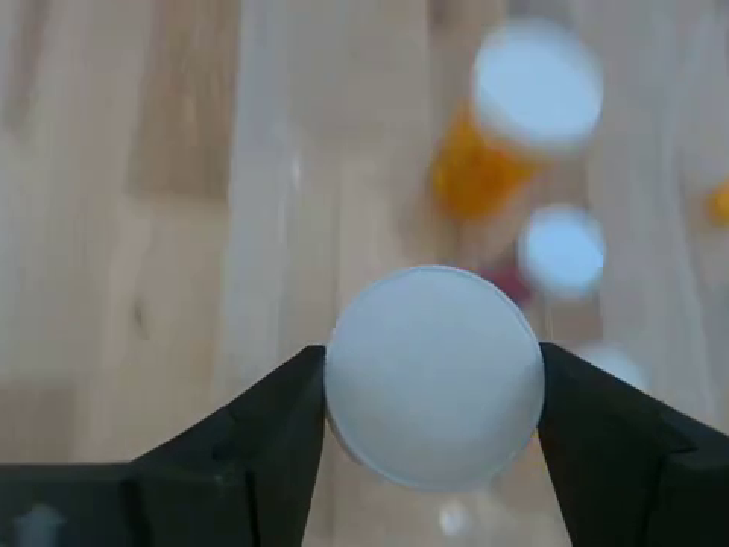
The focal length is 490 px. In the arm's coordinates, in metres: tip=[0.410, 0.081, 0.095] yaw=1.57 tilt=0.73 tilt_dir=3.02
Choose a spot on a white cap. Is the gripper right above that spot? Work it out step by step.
White cap: pixel (436, 374)
Where the gripper would land: (409, 359)
Offset right in the picture ≈ 0.003 m
Offset up in the picture ≈ -0.005 m
Picture right, in the arm's axes = (cos(yaw), sin(yaw)) = (cos(1.57), sin(1.57)) = (0.001, 1.000)
Picture up, in the arm's axes = (-sin(yaw), cos(yaw)) = (-1.000, 0.001)
Move = offset right × picture right + offset up × picture up = 0.003 × (0.001, 1.000) + (-0.005) × (-1.000, 0.001) = (0.005, 0.003) m
Goal = tip + move = (0.410, 0.081) + (0.005, 0.003) = (0.415, 0.084) m
Length of the move = √(0.005² + 0.003²) = 0.006 m
Lined up (within 0.02 m)? 0.006 < 0.02, so yes
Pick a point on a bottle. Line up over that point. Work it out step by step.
Bottle: pixel (523, 126)
Where the gripper would land: (409, 359)
Offset right in the picture ≈ 0.044 m
Offset up in the picture ≈ 0.082 m
Picture right, in the arm's axes = (cos(yaw), sin(yaw)) = (cos(1.57), sin(1.57)) = (0.001, 1.000)
Picture up, in the arm's axes = (-sin(yaw), cos(yaw)) = (-1.000, 0.001)
Move = offset right × picture right + offset up × picture up = 0.044 × (0.001, 1.000) + 0.082 × (-1.000, 0.001) = (-0.082, 0.044) m
Goal = tip + move = (0.410, 0.081) + (-0.082, 0.044) = (0.328, 0.125) m
Length of the move = √((-0.082)² + 0.044²) = 0.093 m
Lined up before moving (within 0.02 m)? 0.093 ≥ 0.02, so no
